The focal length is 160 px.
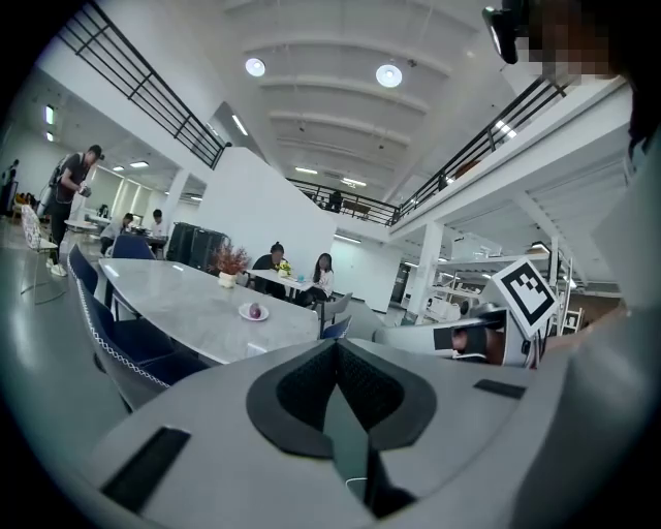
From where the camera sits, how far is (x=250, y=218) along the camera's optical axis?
3.367 meters

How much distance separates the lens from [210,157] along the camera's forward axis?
10.740 ft

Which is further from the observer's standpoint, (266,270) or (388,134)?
(388,134)

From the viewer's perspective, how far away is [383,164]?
5718mm

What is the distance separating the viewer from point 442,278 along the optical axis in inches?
85.98

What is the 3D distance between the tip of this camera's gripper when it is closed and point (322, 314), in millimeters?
1663

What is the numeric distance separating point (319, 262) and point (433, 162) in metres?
5.652

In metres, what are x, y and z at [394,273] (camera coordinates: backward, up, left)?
(-5.810, -0.384, -2.403)

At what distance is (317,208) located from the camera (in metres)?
3.448

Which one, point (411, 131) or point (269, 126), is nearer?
point (411, 131)

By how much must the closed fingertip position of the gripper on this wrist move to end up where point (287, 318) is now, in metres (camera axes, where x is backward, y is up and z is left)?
(-0.574, -0.202, 0.212)

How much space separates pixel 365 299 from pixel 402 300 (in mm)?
1756

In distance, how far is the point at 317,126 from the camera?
4.708 metres

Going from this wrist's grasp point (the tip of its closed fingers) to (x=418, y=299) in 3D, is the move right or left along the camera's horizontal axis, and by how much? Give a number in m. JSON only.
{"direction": "right", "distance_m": 1.462}

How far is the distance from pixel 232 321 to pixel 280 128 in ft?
24.531

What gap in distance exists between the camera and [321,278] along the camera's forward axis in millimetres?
2473

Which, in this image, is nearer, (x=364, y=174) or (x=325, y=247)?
(x=325, y=247)

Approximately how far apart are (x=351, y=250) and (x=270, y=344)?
548.6cm

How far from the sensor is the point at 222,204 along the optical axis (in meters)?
3.366

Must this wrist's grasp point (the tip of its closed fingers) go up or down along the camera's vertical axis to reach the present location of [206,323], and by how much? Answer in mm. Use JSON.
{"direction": "down", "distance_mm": 139}

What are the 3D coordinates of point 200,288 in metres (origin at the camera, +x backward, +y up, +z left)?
(-0.640, -0.127, 0.652)

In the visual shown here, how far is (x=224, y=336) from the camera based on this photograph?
15.13 inches

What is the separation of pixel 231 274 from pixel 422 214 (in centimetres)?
338.0

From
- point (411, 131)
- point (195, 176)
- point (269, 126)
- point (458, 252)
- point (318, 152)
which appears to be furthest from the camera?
point (318, 152)

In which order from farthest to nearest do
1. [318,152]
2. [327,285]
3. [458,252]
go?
1. [318,152]
2. [327,285]
3. [458,252]

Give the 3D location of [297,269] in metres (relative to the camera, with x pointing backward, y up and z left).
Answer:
(-3.381, -0.127, 0.745)

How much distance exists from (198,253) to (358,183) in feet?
23.317
